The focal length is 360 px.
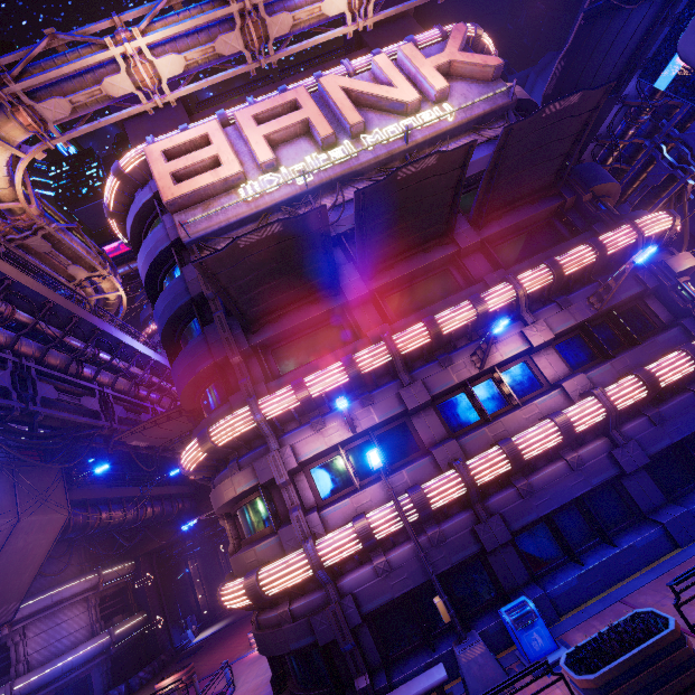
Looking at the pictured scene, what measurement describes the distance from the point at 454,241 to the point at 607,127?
450 inches

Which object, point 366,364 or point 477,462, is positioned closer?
point 477,462

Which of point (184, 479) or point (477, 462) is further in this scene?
point (184, 479)

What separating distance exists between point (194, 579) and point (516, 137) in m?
50.9

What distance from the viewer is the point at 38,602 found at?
26226 millimetres

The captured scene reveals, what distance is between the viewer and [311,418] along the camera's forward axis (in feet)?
40.8

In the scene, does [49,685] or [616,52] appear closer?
[616,52]

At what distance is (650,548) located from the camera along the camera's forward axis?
34.2ft

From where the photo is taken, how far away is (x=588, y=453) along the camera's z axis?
11425 mm

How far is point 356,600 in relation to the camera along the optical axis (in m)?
10.4

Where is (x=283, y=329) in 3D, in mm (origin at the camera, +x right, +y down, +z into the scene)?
(-2432, -682, 13635)

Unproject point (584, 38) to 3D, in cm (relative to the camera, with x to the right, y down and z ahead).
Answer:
(870, -1133, 1327)

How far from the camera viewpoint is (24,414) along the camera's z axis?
15153 millimetres

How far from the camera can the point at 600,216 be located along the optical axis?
14.2 m

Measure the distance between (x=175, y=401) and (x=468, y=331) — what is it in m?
24.7

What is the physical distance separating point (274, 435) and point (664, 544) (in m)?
12.1

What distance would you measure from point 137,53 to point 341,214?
10899mm

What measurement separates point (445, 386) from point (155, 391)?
23777mm

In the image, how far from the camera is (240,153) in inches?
610

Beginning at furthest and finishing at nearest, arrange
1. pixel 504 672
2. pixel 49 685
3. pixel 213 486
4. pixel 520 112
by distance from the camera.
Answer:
1. pixel 49 685
2. pixel 520 112
3. pixel 213 486
4. pixel 504 672

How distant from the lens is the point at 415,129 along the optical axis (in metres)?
15.4

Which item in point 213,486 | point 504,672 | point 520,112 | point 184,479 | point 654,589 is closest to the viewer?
point 504,672

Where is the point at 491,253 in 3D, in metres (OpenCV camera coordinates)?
(5.80, -3.78, 14.46)
